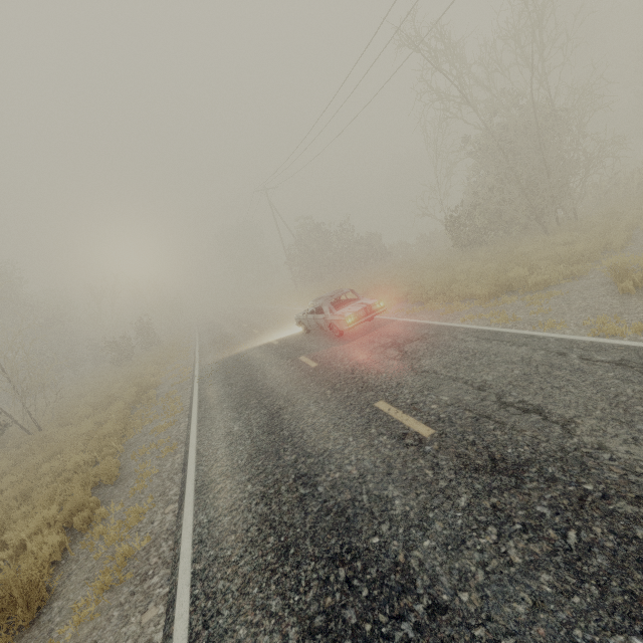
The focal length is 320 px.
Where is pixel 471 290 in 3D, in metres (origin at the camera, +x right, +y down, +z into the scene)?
(5.12, -1.05, 10.97)

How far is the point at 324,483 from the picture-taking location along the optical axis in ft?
14.7

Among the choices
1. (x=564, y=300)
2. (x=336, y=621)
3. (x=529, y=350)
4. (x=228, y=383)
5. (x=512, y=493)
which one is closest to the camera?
(x=336, y=621)

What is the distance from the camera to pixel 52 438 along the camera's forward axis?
41.1 feet

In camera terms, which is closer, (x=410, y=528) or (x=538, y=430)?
(x=410, y=528)

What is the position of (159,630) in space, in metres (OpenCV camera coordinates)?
(-1.78, 3.39, 3.53)

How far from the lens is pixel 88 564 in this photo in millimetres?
5074

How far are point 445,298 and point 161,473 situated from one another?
1008cm

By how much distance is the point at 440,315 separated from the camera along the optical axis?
10445 mm

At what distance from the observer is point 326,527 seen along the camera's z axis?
376 cm

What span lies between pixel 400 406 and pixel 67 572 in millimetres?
5945

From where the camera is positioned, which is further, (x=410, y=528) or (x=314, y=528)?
(x=314, y=528)

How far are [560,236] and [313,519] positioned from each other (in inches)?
572

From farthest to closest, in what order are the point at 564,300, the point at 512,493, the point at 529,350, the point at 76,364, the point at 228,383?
the point at 76,364, the point at 228,383, the point at 564,300, the point at 529,350, the point at 512,493

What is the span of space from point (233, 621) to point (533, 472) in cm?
342

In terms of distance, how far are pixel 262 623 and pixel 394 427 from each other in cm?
292

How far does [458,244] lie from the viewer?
19.4 meters

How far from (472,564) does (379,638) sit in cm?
98

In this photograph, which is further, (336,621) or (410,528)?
(410,528)

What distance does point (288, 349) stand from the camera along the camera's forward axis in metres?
12.3

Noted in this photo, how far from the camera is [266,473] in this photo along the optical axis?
5238 mm
